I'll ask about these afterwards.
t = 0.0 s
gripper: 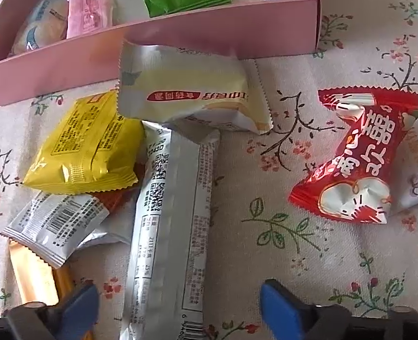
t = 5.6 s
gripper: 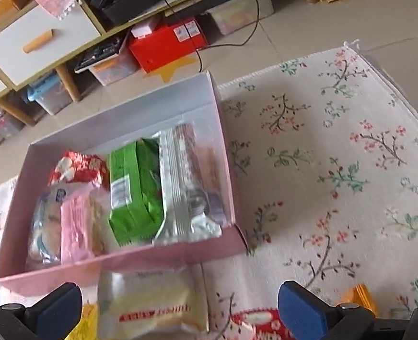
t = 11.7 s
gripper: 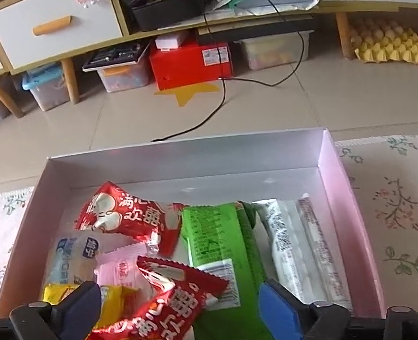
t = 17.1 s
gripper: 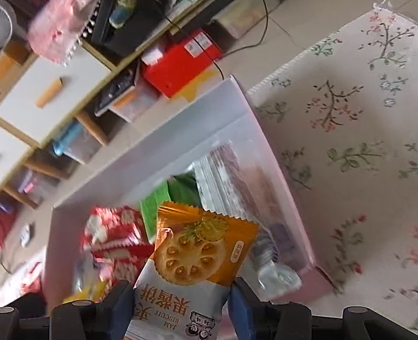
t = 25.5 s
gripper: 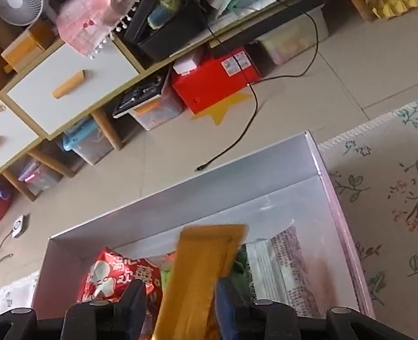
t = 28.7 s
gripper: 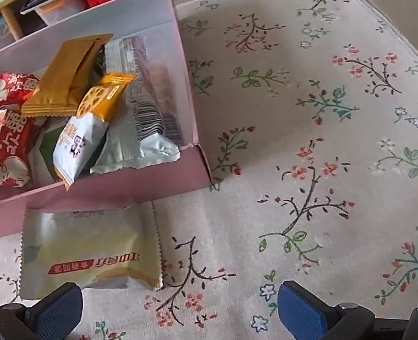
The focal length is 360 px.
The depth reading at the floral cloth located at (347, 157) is 21.6 centimetres.
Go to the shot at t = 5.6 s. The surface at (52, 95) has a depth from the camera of 118.2 centimetres.
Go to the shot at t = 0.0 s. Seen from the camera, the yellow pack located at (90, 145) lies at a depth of 16.8 centimetres.
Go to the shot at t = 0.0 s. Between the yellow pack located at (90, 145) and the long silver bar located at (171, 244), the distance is 6.3 centimetres.
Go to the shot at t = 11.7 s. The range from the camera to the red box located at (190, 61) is 97.8 centimetres.
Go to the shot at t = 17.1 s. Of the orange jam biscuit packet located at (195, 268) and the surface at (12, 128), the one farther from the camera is the surface at (12, 128).
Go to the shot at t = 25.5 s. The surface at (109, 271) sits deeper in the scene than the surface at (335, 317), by 17.6 centimetres.
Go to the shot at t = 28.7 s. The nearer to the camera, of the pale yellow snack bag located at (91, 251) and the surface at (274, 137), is the pale yellow snack bag located at (91, 251).
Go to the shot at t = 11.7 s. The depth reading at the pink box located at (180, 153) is 30.3 centimetres.
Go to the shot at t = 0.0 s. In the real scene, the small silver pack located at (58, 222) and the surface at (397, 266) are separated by 16.5 centimetres, point to point.
